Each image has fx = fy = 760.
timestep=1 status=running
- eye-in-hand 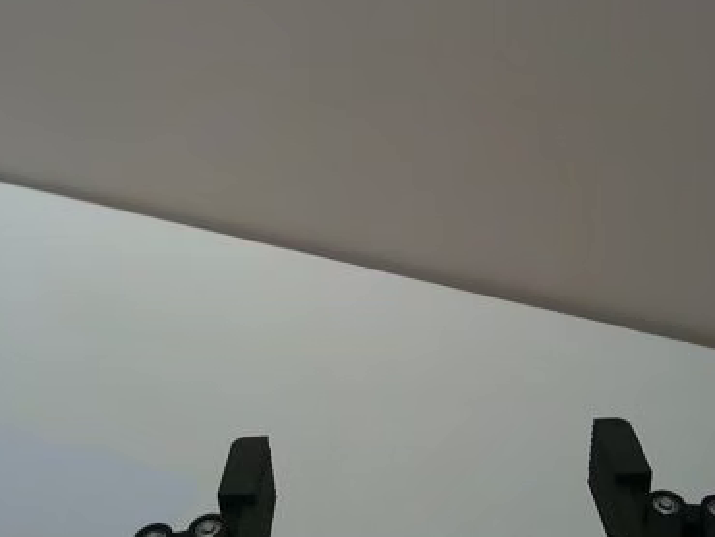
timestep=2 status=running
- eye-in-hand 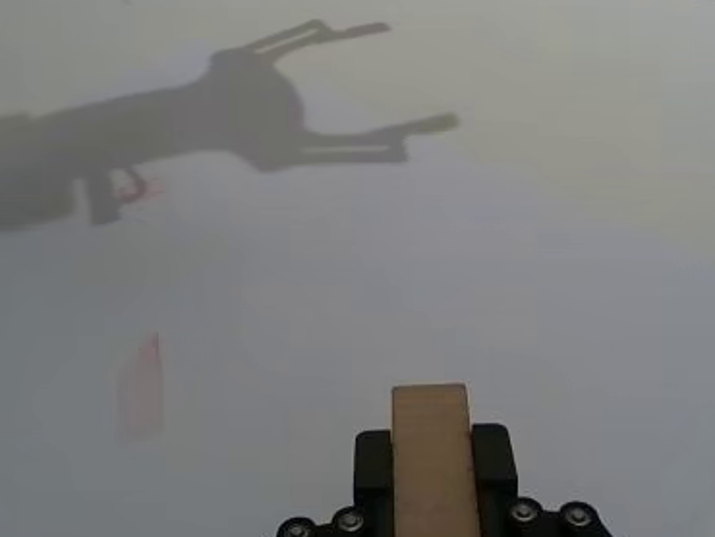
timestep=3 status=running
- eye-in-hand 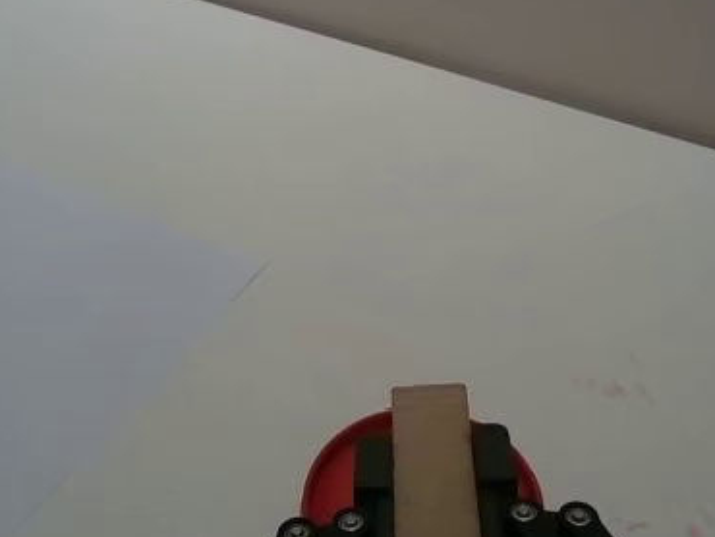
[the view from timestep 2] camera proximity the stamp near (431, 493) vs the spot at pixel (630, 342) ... The stamp near (431, 493).
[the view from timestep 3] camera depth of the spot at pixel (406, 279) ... 28.3 cm.
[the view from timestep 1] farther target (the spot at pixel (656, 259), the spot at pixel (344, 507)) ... The spot at pixel (656, 259).
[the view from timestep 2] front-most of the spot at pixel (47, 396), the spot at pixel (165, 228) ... The spot at pixel (47, 396).
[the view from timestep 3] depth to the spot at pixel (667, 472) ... 22.4 cm.
